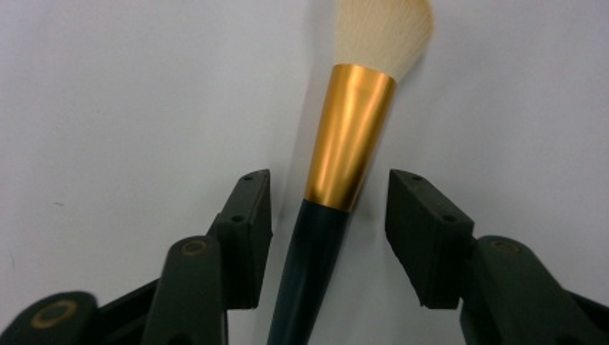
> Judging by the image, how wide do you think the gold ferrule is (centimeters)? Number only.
2.1
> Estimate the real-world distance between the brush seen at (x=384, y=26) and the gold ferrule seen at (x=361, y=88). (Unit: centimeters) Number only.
2.4
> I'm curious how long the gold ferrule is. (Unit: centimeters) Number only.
4.9
